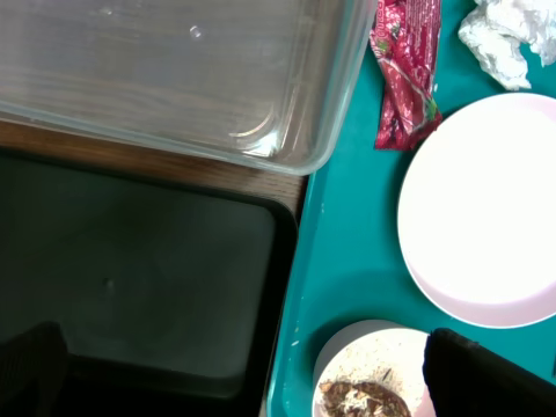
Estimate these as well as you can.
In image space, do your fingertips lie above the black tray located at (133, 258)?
nope
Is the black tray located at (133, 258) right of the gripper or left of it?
left
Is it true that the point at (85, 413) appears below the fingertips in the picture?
yep
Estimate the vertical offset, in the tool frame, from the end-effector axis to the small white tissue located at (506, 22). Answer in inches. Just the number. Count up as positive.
3.0
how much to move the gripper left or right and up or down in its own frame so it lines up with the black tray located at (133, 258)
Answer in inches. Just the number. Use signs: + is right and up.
[-3.6, -3.8]
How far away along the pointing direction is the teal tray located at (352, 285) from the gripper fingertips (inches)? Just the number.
7.2
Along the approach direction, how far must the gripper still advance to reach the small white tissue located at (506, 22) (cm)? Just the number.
23.1
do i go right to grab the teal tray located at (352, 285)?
yep
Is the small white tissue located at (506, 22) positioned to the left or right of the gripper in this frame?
right
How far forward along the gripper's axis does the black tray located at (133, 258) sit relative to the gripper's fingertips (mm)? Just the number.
185
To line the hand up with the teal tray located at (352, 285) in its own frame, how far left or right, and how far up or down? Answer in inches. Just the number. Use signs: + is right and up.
[3.5, -4.8]
